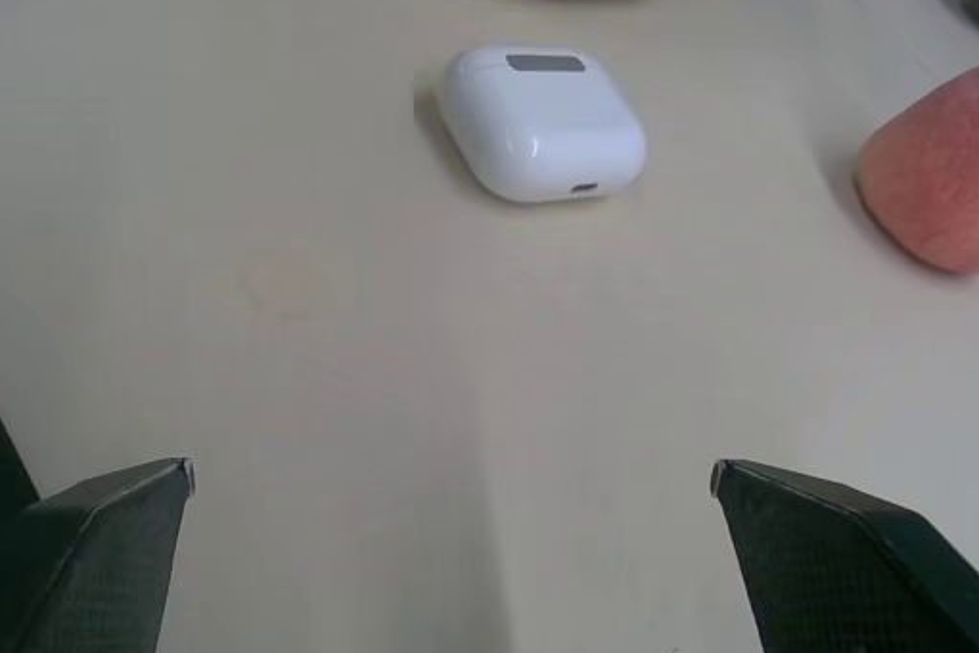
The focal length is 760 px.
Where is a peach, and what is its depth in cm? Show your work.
Pixel: (951, 171)
Endpoints: (940, 87), (940, 269)
Apparent span = 269 - 87 = 182 px
Real span: about 5.8 cm
Depth = focal length * real span / apparent span = 760 * 5.8 / 182 = 24.2 cm
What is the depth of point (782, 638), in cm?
8.5
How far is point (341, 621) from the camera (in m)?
0.14
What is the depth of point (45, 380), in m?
0.14
